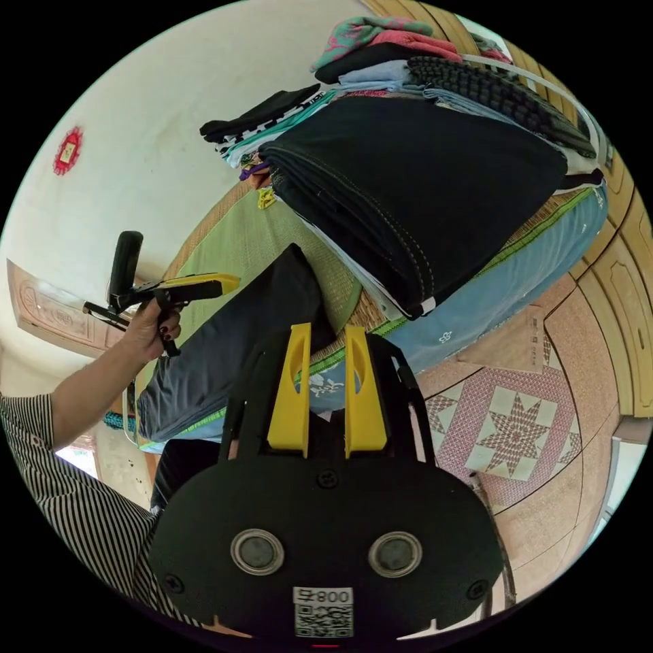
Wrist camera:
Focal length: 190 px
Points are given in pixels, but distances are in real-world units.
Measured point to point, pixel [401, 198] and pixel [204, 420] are 23 inches apart.
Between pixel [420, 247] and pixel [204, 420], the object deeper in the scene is pixel [204, 420].
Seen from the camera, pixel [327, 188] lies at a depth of 7 inches.
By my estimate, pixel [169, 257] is 40 inches from the camera.
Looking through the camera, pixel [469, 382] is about 27 inches away.
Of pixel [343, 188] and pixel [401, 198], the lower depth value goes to pixel [401, 198].
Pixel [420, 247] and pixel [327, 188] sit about 5 inches from each other.
